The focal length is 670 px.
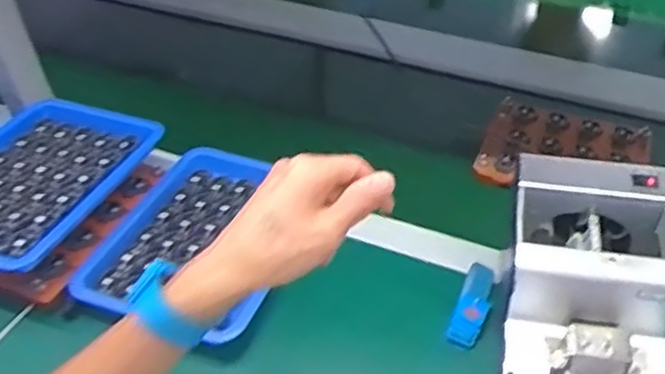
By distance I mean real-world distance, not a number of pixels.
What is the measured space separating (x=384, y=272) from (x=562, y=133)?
0.294 metres

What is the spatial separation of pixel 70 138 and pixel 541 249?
561 millimetres

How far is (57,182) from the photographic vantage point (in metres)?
0.750

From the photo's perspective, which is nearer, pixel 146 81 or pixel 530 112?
pixel 530 112

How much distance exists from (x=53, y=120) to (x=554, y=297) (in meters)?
0.615

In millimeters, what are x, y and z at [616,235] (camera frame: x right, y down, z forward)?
(239, 42, 548)

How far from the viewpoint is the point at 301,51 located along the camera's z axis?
6.002 ft

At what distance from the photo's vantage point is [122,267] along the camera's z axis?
0.704 m

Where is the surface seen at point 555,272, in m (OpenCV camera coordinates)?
(0.163, 0.062, 0.480)

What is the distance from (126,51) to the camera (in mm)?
1601

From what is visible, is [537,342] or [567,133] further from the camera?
[567,133]

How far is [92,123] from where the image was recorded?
2.716 ft

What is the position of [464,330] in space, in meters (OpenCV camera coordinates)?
(0.120, 0.129, 0.607)

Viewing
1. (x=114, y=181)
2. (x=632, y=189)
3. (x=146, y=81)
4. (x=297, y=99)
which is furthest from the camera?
(x=297, y=99)

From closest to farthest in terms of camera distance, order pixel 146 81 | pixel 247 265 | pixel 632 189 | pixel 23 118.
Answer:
pixel 247 265
pixel 632 189
pixel 23 118
pixel 146 81

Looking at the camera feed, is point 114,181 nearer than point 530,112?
Yes

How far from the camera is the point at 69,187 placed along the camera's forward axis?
2.432 ft

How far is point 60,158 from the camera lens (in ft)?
2.542

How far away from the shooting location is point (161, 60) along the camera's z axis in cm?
169.6

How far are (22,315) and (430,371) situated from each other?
0.420 m

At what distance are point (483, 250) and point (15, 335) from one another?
0.478 meters

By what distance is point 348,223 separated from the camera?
0.453 m

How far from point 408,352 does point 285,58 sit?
1.235 metres
